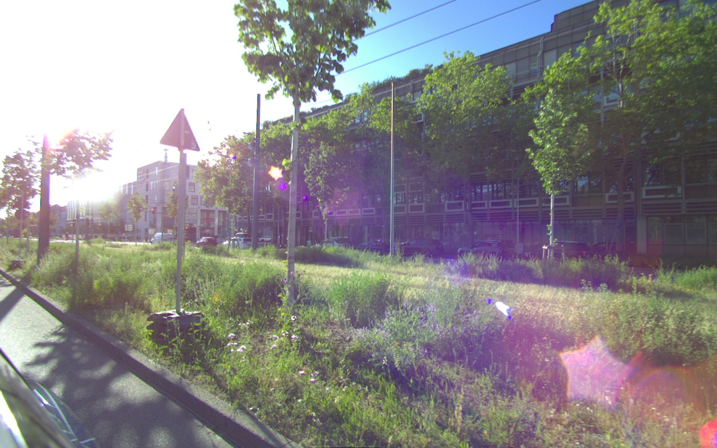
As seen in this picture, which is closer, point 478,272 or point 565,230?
point 478,272

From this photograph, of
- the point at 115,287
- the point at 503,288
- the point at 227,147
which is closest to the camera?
the point at 115,287

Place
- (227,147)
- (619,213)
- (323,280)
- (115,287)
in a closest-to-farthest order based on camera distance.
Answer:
(115,287) → (323,280) → (619,213) → (227,147)

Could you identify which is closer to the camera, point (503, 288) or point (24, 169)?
point (503, 288)

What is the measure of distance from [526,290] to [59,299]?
1031 centimetres

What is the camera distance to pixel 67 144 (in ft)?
36.8

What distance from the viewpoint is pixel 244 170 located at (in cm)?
5142

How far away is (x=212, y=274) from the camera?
8.02m

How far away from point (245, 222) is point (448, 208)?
136 ft

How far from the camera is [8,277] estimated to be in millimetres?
11219

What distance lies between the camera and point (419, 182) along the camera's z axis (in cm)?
4032

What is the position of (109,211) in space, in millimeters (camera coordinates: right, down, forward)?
(-30525, -1384, 46661)

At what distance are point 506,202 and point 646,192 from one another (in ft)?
39.0

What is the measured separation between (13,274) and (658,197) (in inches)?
1495

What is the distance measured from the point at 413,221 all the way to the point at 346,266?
30.3 m

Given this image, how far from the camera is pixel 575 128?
12.3m

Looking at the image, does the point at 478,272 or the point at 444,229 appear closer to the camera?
the point at 478,272

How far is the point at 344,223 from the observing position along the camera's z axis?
52159 millimetres

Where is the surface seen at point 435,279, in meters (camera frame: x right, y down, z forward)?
(2.47, 1.63, 11.09)

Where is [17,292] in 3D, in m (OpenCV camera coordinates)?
(-8.43, 1.72, 9.37)

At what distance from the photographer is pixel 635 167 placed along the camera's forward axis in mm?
28946

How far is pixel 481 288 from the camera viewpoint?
9126 millimetres

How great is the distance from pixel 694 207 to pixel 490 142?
574 inches
